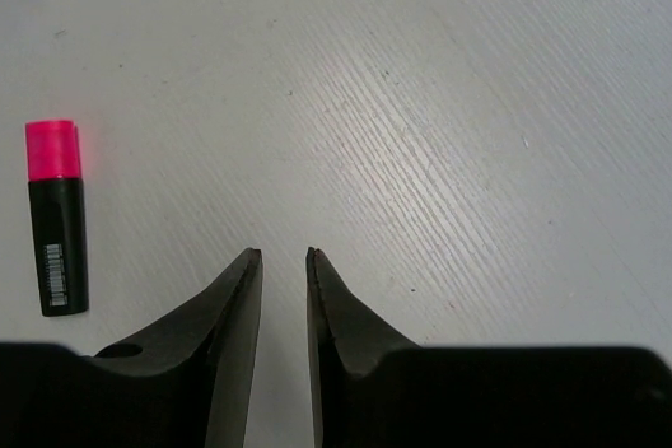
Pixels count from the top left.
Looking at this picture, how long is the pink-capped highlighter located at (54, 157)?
10.4 cm.

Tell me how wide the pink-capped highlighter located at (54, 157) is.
2.6 cm.

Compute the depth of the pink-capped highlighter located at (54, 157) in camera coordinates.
26.4 cm.

